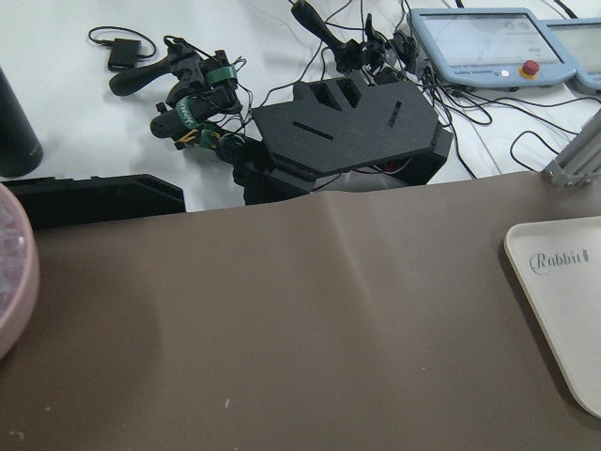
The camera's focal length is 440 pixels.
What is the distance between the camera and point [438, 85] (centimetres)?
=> approximately 81.4 cm
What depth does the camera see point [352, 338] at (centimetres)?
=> approximately 43.2 cm
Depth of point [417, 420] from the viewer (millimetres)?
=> approximately 401 mm
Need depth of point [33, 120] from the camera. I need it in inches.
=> approximately 25.1 in
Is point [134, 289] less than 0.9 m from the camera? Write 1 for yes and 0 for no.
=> 1
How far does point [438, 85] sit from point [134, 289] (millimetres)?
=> approximately 657 mm
